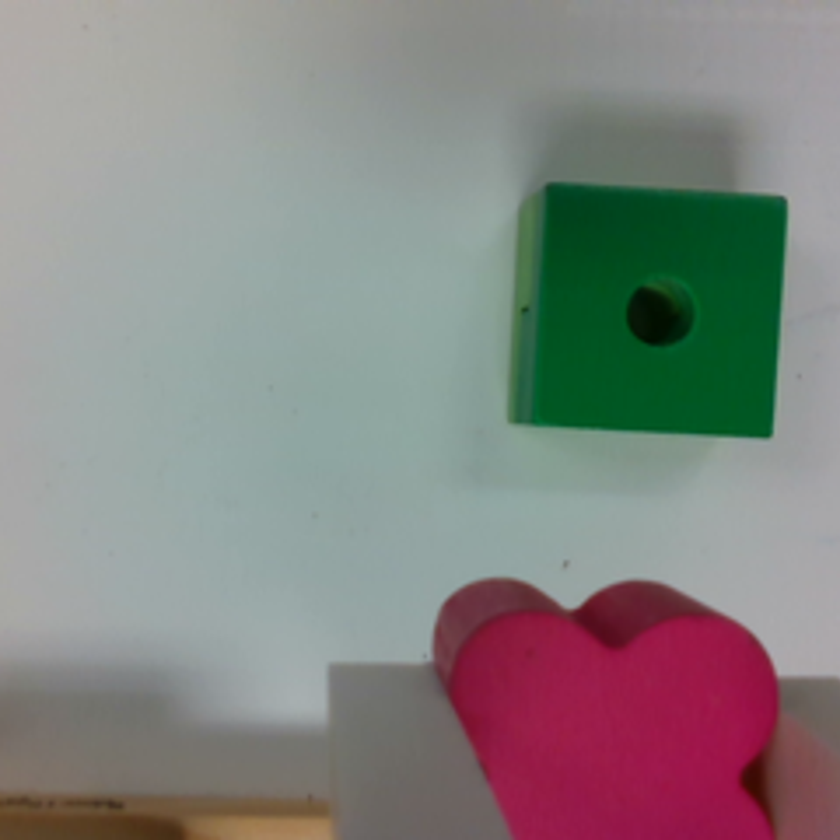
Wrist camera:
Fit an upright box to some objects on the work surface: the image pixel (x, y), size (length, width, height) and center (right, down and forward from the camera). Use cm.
- green cube block: [642, 309], [6.2, 5.9, 2.9], [5.5, -2.8, 28.3] cm

